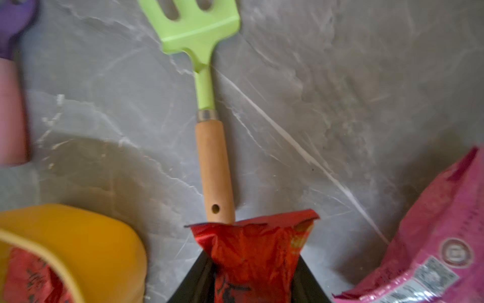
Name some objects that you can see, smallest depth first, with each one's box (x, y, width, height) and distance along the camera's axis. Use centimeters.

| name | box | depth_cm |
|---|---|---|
| yellow container | [0, 204, 147, 99] | 12.1 |
| green garden fork | [139, 0, 101, 224] | 14.6 |

